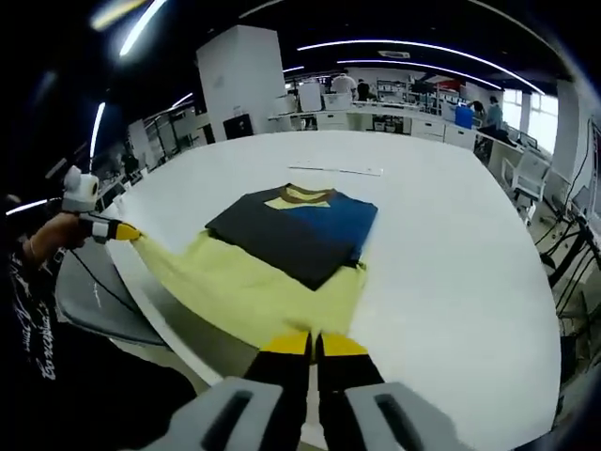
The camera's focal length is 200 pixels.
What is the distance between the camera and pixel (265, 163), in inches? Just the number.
26.9

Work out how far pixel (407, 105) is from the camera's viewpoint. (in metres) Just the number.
3.518

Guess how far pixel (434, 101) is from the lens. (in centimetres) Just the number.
337.7

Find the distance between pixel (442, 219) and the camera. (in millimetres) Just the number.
336

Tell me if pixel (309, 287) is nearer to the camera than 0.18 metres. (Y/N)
N

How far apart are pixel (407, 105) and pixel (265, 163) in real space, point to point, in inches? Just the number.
188.0

